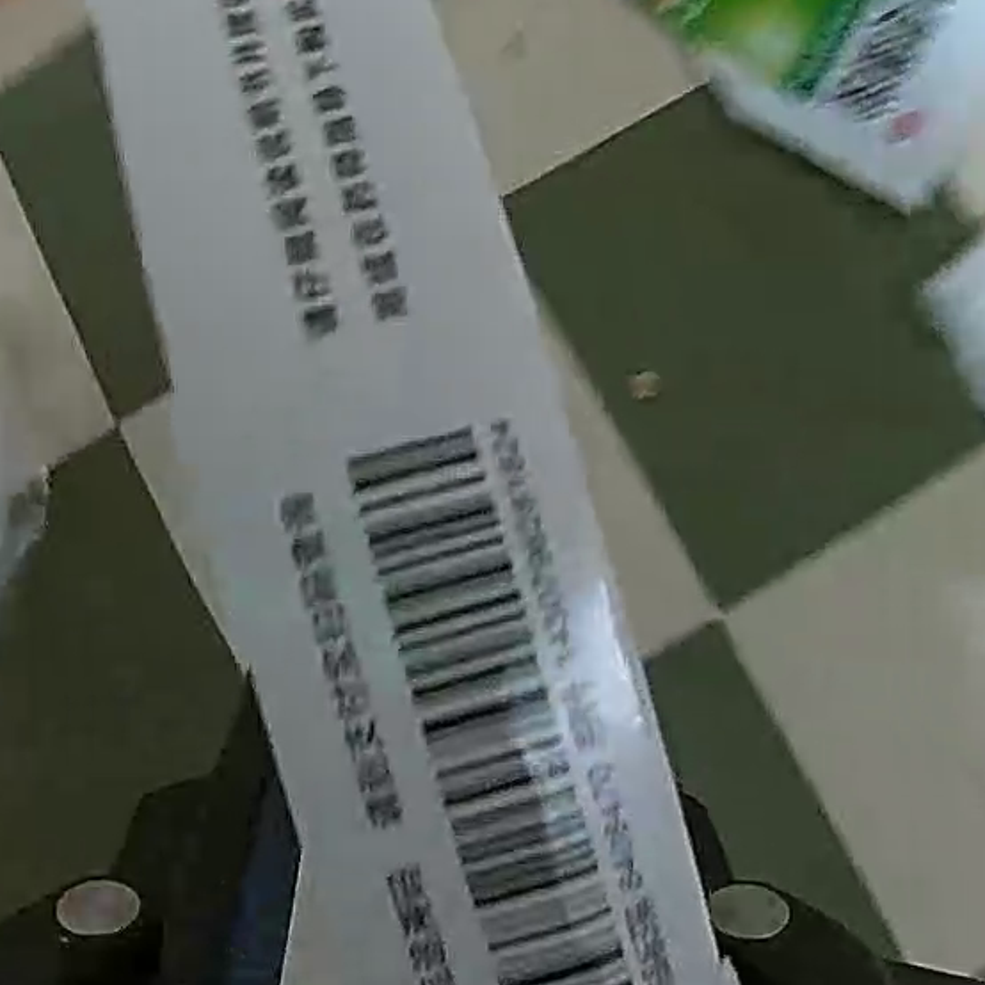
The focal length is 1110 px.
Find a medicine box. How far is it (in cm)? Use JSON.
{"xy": [354, 384], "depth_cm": 7.2}
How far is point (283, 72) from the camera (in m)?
0.075
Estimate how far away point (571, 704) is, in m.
0.068
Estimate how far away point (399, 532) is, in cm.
7.1
